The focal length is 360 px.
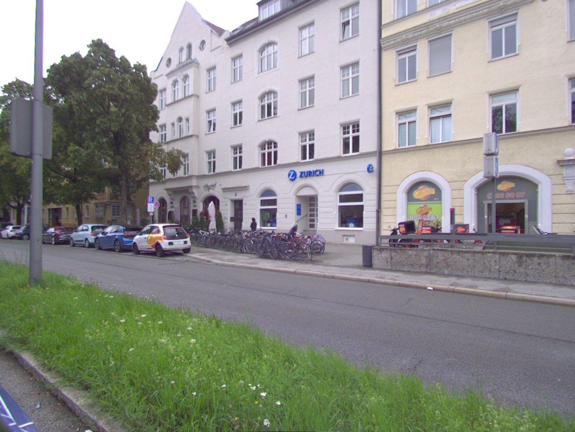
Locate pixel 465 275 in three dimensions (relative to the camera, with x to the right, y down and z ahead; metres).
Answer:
(4.86, 1.57, 9.87)

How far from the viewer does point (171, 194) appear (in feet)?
111

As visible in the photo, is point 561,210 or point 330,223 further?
point 330,223

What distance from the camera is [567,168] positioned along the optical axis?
1514cm

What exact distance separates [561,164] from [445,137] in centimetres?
508

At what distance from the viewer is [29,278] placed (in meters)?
6.31

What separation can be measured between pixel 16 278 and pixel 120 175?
68.0 ft

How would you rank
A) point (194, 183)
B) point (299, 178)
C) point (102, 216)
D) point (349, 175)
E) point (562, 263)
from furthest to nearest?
point (102, 216), point (194, 183), point (299, 178), point (349, 175), point (562, 263)

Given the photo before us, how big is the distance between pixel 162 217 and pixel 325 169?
20.1 m

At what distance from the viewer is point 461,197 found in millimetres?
17714

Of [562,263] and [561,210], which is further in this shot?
[561,210]

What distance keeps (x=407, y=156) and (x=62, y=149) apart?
23.6 meters

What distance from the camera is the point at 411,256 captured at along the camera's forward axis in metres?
10.8

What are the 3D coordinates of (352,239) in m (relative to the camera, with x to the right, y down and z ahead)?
(3.89, 1.40, 21.64)

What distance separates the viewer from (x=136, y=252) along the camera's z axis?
1877cm

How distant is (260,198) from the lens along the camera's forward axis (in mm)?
26876

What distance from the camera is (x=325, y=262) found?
45.9 ft

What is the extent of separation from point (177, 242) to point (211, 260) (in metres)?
3.18

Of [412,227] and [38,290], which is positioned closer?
[38,290]

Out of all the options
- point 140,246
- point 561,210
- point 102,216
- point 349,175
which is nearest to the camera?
point 561,210

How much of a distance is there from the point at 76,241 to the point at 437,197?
2308 cm

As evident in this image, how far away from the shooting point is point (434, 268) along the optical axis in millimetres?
10402

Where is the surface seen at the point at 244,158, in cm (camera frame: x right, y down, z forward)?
(-333, -436, 2782)
